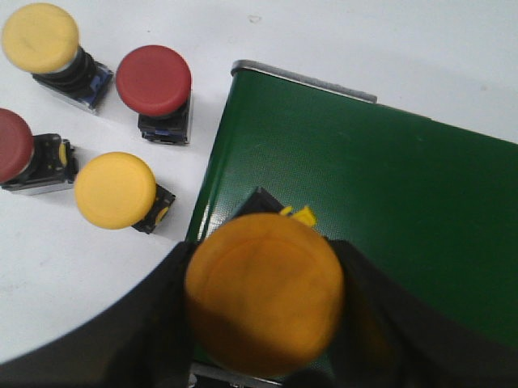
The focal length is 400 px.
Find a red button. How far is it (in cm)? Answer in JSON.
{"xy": [154, 80], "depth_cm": 20.4}
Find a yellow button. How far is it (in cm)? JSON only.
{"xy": [116, 186], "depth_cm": 19.3}
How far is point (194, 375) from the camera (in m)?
0.20
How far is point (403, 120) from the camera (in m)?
0.22
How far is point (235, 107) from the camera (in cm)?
21.4
